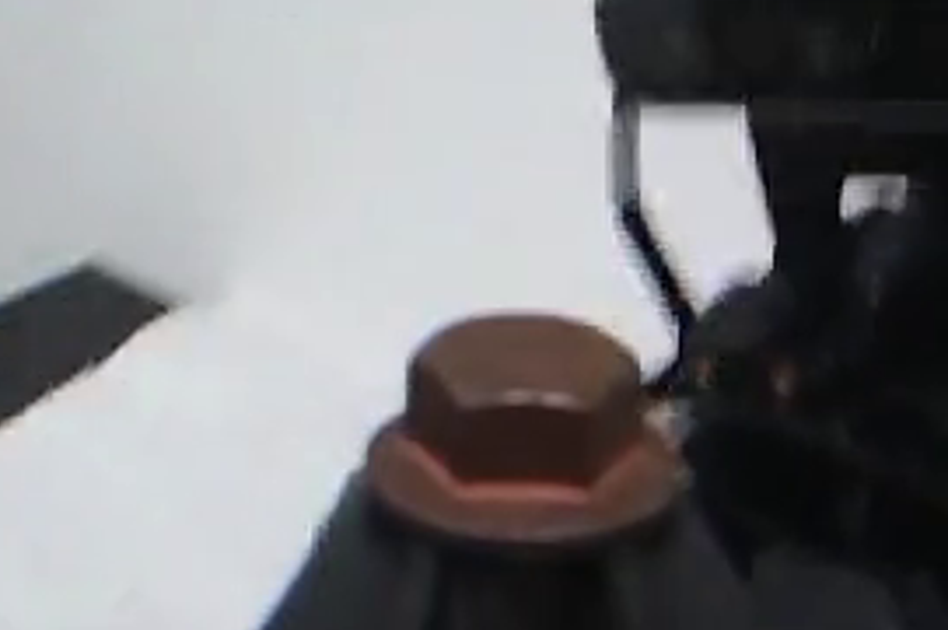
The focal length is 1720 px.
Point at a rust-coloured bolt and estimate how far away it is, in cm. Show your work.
Pixel: (522, 442)
Edges: (379, 432), (659, 432)
Apparent size = 659 - 379 = 280 px
Physical size ~ 1.9 cm
Distance = focal length * physical size / apparent size = 1720 * 1.9 / 280 = 11.7 cm
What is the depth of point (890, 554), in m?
0.201
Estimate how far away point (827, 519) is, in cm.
20.5
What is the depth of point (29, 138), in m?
0.876
